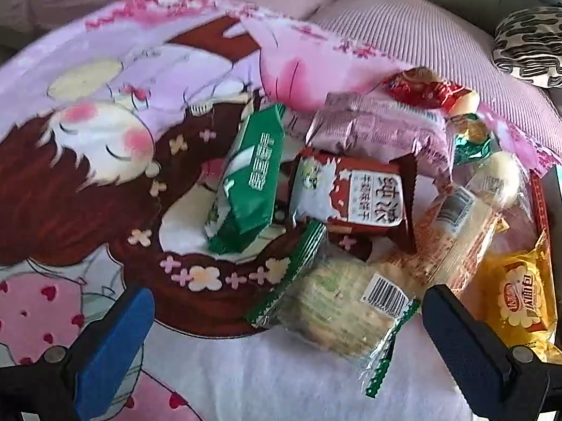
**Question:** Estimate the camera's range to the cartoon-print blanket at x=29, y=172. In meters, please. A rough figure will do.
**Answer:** 0.16 m

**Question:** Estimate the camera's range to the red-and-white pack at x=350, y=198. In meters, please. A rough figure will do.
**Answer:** 0.18 m

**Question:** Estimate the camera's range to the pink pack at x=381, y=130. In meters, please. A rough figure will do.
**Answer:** 0.19 m

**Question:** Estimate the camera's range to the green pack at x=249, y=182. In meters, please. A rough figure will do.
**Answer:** 0.16 m

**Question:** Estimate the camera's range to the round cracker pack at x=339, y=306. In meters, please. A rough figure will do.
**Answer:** 0.15 m

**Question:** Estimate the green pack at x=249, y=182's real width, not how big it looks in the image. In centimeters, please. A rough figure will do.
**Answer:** 3 cm

